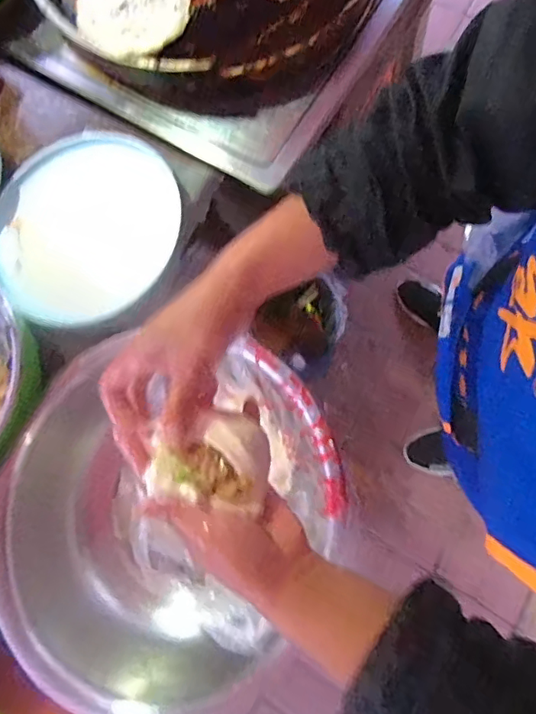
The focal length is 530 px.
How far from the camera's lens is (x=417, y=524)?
128.9cm

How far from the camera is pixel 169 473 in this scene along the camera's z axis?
1.327 ft

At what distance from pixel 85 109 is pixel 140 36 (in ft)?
0.452

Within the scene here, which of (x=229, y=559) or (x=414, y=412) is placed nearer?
(x=229, y=559)

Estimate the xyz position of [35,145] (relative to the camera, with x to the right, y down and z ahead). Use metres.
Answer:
(-0.344, -0.315, 0.781)

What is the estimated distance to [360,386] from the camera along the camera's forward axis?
136.0cm

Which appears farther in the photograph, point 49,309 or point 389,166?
point 49,309

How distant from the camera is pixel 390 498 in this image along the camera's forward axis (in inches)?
51.67

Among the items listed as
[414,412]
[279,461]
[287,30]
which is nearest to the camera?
[279,461]

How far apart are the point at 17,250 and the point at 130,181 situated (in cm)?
17.2

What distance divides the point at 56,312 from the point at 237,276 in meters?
0.415

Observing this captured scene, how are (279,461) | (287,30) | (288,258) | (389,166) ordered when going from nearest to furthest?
(389,166)
(288,258)
(279,461)
(287,30)

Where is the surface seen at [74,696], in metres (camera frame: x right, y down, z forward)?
(-0.179, 0.314, 0.578)

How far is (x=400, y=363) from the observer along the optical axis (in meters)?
1.366

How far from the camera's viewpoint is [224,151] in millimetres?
750

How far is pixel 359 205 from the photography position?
342 mm

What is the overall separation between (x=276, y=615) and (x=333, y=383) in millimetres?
1002

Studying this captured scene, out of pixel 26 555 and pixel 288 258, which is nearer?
pixel 288 258

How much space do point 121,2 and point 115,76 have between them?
0.352 feet

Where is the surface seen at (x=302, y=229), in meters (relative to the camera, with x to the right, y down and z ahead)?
(0.025, -0.092, 0.372)

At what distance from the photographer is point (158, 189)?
2.304 ft

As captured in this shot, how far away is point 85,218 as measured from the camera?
0.720 m

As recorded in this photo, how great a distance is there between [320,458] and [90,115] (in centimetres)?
60.1
